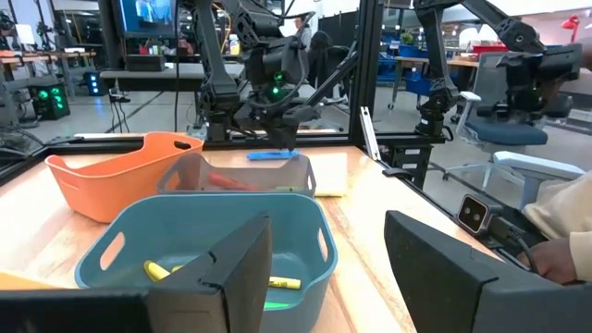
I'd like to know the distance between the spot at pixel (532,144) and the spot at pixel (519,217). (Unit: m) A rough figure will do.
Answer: 2.23 m
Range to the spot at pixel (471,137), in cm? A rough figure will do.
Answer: 232 cm
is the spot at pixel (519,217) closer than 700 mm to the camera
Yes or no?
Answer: yes
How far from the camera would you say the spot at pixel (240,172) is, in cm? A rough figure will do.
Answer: 48 cm
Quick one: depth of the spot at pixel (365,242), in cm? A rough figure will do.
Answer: 40 cm
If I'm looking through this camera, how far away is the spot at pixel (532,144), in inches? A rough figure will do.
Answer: 85 in
